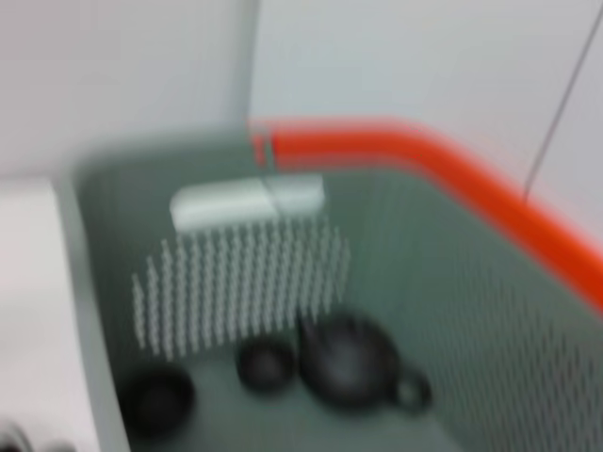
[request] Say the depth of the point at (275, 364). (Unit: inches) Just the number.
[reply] 17.5
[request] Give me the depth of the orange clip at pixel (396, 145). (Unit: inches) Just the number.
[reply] 15.4
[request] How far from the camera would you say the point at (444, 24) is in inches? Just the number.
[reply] 15.7
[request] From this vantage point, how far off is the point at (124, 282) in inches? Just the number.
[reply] 14.5
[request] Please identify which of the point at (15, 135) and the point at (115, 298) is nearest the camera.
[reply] point at (115, 298)
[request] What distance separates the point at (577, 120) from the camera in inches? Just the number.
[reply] 13.0
